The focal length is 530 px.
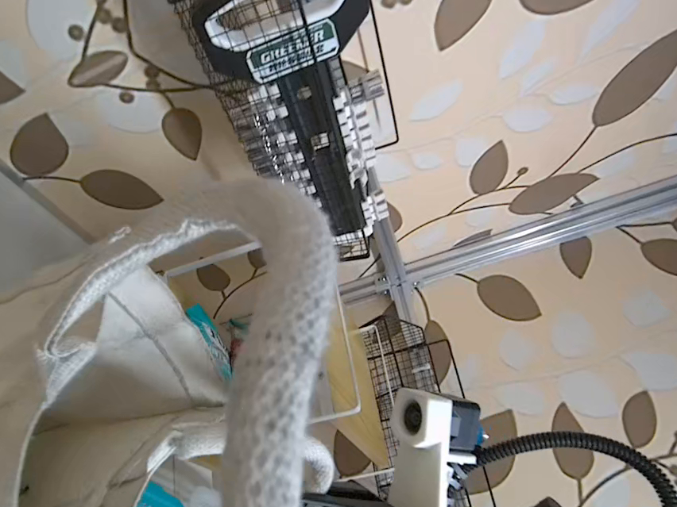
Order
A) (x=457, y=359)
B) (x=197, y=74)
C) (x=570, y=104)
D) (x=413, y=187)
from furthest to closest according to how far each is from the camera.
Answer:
(x=457, y=359) → (x=413, y=187) → (x=570, y=104) → (x=197, y=74)

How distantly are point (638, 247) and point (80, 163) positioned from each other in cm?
90.4

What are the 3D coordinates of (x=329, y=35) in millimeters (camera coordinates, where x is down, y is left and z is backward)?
(-155, 11, -439)

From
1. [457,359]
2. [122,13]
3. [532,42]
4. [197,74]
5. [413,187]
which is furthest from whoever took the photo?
[457,359]

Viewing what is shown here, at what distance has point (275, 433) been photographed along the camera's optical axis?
0.08 meters

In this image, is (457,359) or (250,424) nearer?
(250,424)

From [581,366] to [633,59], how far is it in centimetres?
42.7

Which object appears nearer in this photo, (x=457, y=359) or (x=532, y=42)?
(x=532, y=42)

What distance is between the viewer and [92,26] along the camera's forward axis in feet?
1.83

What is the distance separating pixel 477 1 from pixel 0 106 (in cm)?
55.3

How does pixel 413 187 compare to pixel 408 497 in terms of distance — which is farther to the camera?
pixel 413 187

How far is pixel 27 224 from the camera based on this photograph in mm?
638

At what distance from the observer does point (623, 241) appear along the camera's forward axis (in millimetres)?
1006

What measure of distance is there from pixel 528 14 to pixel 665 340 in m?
0.53

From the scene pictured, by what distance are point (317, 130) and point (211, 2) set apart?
0.495 feet

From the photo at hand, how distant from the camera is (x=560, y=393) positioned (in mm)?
904

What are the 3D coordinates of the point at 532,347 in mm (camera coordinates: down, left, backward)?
(156, -322, -954)

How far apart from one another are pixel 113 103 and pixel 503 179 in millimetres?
599

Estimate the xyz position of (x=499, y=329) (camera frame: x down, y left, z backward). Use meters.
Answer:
(0.132, -0.275, -0.982)

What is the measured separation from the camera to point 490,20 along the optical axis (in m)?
0.67

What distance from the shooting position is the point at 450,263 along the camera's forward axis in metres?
1.04

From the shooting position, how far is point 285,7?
1.359ft

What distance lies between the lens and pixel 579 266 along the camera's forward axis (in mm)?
1003
